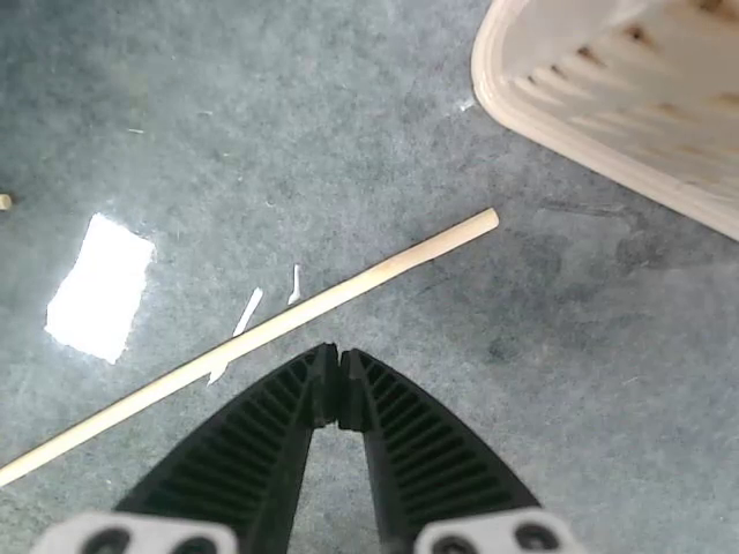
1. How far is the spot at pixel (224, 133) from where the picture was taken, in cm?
15.2 cm
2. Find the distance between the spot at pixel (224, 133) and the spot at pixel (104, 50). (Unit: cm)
3.9 cm
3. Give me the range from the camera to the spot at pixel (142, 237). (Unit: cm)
15.8 cm
